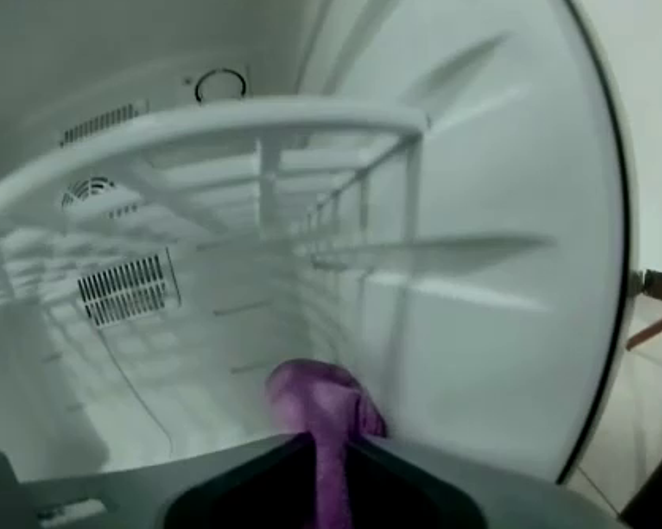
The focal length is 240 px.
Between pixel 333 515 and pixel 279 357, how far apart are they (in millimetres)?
155

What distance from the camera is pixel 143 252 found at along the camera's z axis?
0.18 m

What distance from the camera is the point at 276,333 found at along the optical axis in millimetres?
216

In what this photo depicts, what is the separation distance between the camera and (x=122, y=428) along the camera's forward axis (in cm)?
17.1

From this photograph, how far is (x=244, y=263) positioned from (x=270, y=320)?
57 mm

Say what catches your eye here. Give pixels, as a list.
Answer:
- wire shelf (189, 146)

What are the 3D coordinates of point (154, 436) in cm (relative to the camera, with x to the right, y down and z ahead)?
(-19.5, 17.5, 18.1)

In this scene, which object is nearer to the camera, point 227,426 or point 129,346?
point 129,346

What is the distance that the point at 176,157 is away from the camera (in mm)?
181

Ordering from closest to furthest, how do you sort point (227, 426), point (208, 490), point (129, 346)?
point (208, 490)
point (129, 346)
point (227, 426)

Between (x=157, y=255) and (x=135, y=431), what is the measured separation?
19.3 centimetres

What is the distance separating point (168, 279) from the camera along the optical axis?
190 millimetres

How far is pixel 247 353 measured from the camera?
21.0 cm

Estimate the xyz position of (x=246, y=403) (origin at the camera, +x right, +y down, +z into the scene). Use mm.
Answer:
(-88, 138, 210)

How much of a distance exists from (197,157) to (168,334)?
15.8 centimetres

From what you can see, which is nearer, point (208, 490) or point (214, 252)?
point (208, 490)

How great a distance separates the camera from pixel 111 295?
17.4 cm

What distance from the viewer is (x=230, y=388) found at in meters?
0.21
